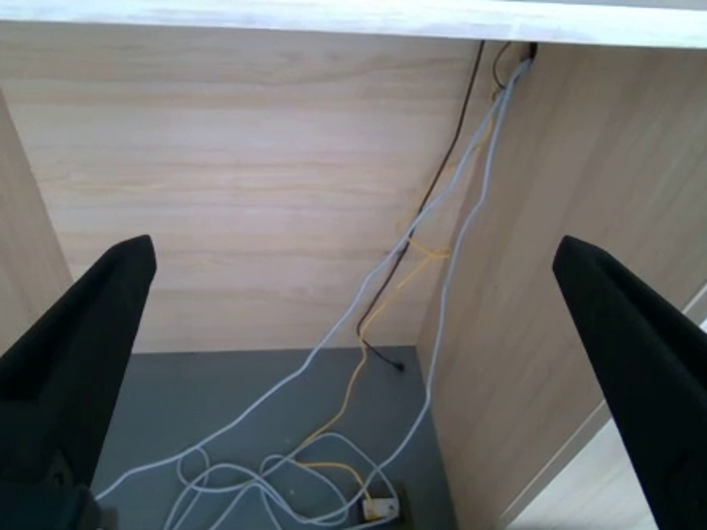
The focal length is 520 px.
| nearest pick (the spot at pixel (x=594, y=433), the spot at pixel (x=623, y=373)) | the spot at pixel (x=623, y=373) |
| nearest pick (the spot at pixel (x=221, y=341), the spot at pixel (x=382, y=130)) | the spot at pixel (x=382, y=130) |
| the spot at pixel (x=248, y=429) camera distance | 1028 millimetres |
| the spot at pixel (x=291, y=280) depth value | 1018 millimetres |
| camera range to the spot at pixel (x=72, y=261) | 900 millimetres |
